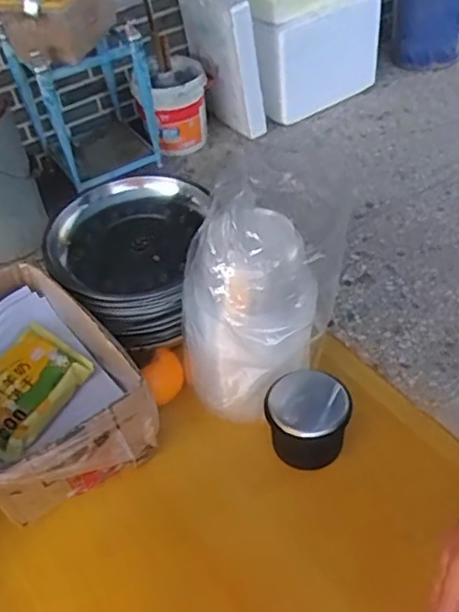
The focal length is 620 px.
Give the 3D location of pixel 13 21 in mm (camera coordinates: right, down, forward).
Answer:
(-540, -706, 1655)

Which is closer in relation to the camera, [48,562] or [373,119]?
[48,562]

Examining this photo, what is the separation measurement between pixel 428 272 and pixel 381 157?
57.9 cm

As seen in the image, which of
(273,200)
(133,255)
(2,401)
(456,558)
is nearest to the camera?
(456,558)

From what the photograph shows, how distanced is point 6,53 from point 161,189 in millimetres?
1515

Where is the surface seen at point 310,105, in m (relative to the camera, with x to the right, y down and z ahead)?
(0.286, -0.704, 2.272)

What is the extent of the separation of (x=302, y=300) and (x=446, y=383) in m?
1.008

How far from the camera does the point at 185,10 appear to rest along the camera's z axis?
212.5 centimetres

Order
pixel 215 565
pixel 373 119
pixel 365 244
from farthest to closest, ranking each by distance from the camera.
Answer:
pixel 373 119, pixel 365 244, pixel 215 565

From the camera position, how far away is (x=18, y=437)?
0.543m

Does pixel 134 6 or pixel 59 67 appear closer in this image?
pixel 59 67

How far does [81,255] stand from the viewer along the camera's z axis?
0.669 m

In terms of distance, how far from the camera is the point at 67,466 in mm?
496

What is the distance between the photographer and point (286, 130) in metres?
2.206

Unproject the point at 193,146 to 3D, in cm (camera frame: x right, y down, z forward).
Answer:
(-12.1, -53.8, 218.8)

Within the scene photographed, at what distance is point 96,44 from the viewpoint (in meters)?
1.939

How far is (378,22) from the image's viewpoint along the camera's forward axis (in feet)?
7.464

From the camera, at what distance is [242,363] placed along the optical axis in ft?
1.696

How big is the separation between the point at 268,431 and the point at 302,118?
1.874m

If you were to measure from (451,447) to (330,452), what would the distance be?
10.3cm

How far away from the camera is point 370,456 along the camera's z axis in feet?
1.726

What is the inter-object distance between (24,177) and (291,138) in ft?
2.887

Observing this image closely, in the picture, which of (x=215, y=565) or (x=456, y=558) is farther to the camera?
(x=215, y=565)
